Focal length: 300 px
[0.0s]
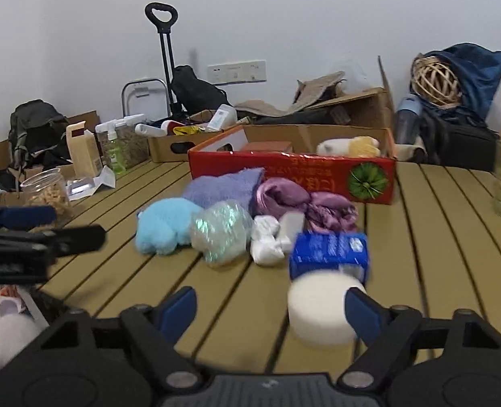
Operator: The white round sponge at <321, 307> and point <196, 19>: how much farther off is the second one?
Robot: 92.8 cm
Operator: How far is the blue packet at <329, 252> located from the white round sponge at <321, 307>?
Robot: 7.5 cm
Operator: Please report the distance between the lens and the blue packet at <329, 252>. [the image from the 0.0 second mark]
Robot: 26.5 cm
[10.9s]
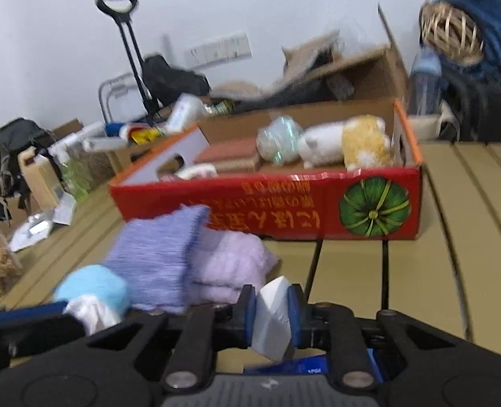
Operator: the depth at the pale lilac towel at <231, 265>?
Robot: 21.8 cm
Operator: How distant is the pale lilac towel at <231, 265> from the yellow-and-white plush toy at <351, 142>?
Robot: 20.9 cm
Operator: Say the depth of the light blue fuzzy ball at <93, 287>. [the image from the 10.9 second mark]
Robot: 21.3 cm
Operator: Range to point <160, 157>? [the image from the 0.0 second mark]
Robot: 72.9 cm
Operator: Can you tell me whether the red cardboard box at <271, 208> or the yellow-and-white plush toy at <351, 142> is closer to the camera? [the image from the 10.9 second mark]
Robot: the red cardboard box
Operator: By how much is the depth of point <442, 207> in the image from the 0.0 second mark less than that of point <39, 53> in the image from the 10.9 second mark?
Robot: 81.1 cm
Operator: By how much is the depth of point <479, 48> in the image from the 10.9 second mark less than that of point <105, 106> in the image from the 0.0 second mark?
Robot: 90.5 cm
